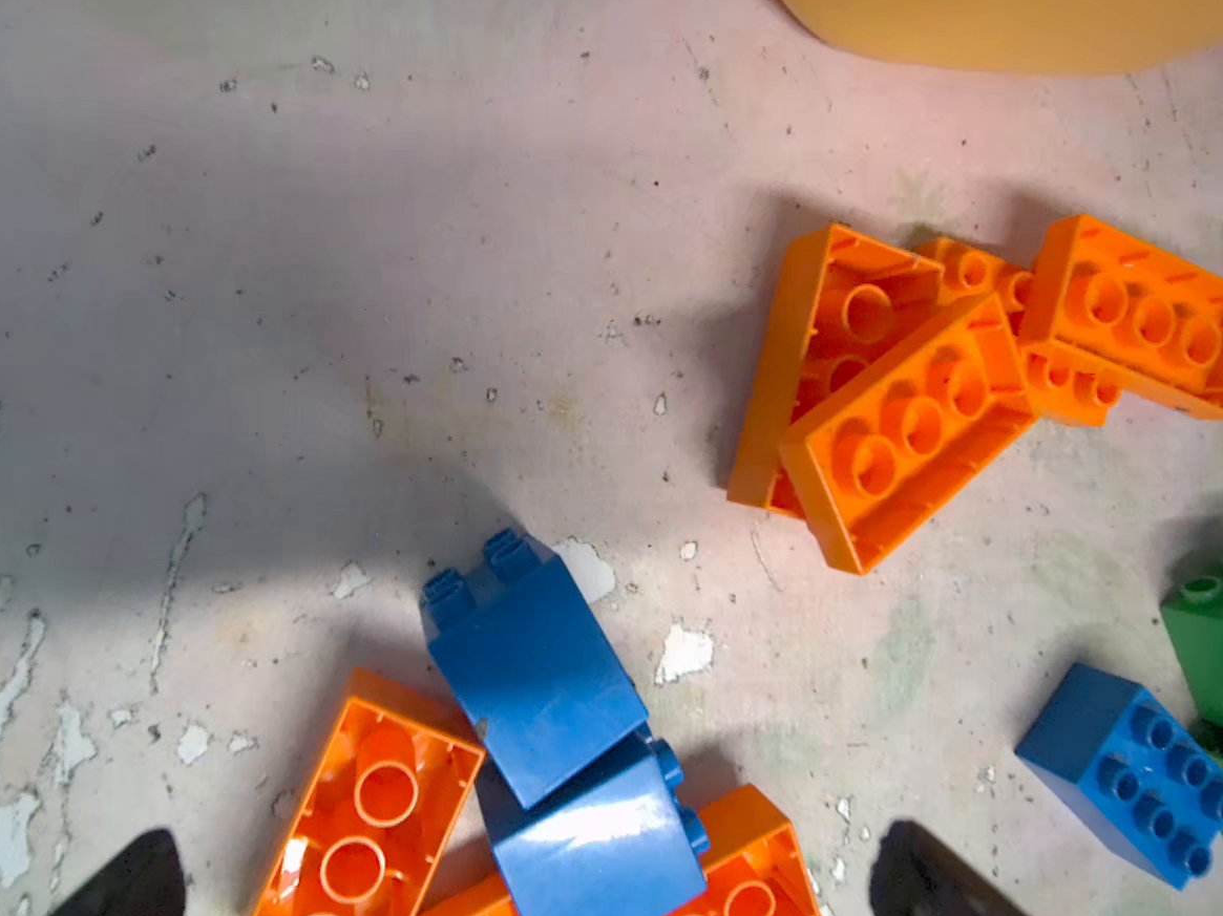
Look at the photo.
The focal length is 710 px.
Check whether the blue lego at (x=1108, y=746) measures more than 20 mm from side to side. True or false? True
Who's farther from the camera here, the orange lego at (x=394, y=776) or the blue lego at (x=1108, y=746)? The blue lego
